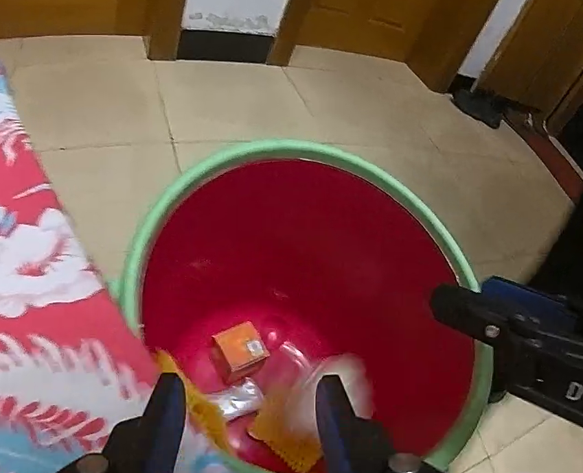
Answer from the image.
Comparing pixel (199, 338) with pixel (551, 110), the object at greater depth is pixel (551, 110).
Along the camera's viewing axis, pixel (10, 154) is 8.2 inches out.
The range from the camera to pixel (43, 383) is 5.5 inches.
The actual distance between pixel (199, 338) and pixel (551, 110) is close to 104.6 inches.
